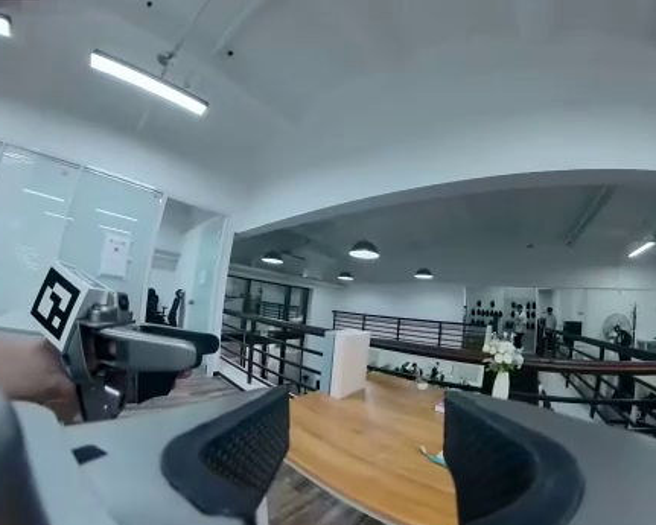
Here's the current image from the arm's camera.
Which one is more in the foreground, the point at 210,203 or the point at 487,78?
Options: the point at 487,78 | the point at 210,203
the point at 487,78
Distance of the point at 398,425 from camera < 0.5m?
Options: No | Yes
No
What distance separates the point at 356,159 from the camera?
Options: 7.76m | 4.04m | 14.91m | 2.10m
2.10m
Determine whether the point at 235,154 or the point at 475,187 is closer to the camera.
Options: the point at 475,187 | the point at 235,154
the point at 475,187
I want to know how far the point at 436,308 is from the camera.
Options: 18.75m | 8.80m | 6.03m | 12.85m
6.03m
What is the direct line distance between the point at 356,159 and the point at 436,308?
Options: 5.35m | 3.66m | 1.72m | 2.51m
5.35m
